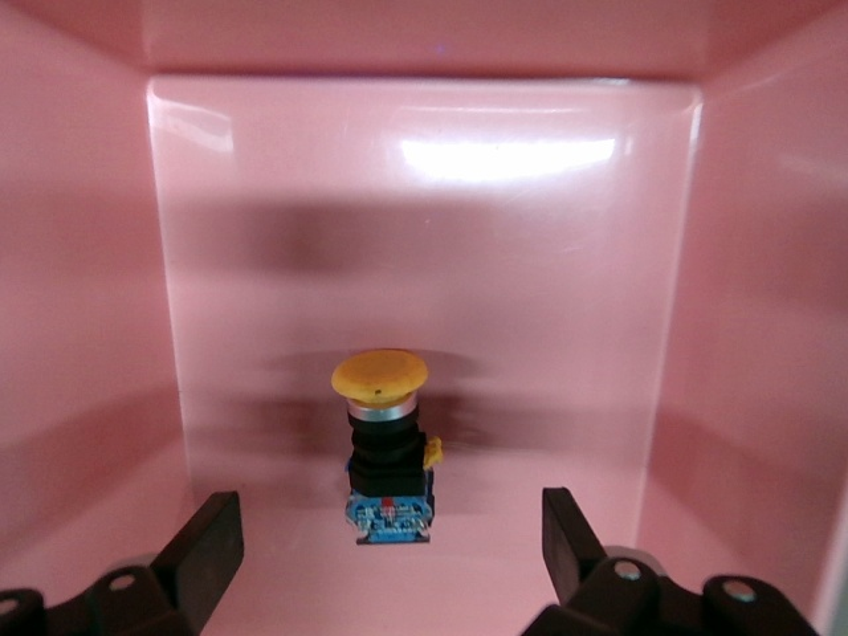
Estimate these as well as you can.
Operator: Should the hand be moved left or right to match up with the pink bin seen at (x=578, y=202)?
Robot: Right, no doubt.
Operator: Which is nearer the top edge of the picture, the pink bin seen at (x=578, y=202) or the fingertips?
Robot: The pink bin seen at (x=578, y=202) is nearer the top of the picture than the fingertips.
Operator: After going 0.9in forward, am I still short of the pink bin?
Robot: Yep
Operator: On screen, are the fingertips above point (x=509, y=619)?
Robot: Yep.
